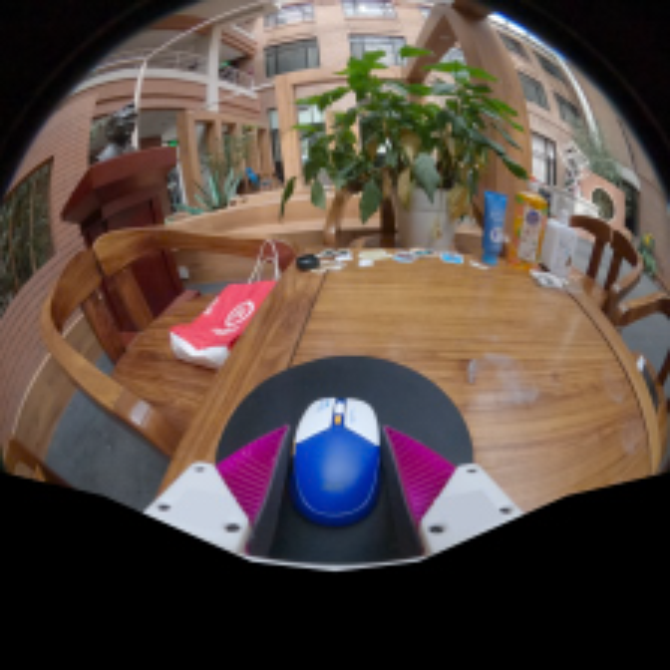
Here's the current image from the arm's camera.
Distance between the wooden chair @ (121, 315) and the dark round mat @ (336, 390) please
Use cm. 158.2
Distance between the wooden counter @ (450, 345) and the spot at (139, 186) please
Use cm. 154.2
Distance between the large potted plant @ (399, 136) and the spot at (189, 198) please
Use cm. 510.2
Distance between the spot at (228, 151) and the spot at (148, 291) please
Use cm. 543.9
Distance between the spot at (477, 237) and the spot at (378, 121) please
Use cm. 88.9
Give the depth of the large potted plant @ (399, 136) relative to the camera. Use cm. 66.7
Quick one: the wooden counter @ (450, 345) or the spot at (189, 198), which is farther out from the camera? spot at (189, 198)
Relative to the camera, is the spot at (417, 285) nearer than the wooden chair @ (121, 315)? Yes
